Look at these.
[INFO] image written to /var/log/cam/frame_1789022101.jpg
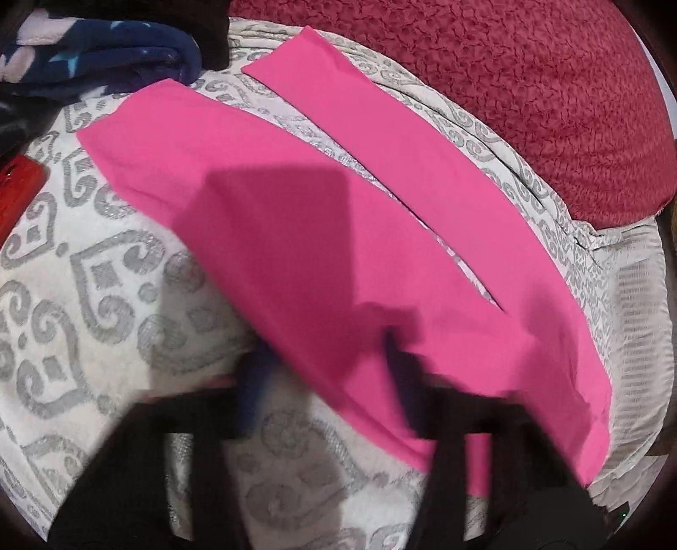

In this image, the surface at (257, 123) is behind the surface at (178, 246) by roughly 0.040 m.
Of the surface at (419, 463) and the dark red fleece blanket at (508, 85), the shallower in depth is the surface at (419, 463).
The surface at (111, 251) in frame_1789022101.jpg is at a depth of 0.092 m.
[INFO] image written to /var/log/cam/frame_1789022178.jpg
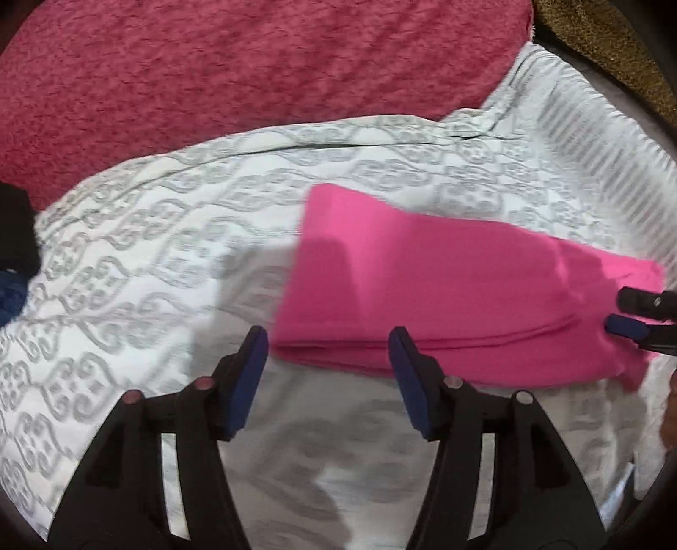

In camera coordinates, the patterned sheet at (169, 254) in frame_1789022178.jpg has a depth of 0.203 m.
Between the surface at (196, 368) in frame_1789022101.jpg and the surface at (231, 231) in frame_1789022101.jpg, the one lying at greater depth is the surface at (231, 231) in frame_1789022101.jpg.
